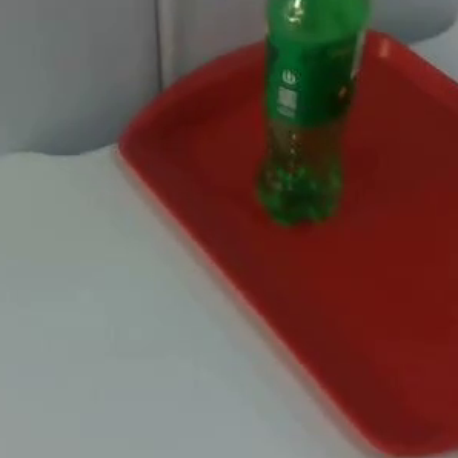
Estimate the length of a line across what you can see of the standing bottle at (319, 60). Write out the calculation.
True size ≈ 5.6 cm
Edge pixels: (265, 57), (360, 63)
Size in the image = √((360 − 265)² + (63 − 57)²) = 95 px
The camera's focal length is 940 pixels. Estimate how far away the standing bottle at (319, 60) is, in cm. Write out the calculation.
Depth = focal length × true size / size in the image = 940 × 5.6 / 95 = 55.4 cm
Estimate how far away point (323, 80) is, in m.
0.562
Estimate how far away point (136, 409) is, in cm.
57.2
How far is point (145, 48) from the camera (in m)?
0.728
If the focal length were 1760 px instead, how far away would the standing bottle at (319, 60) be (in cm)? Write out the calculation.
Depth = focal length × true size / size in the image = 1760 × 5.6 / 95 = 103.7 cm
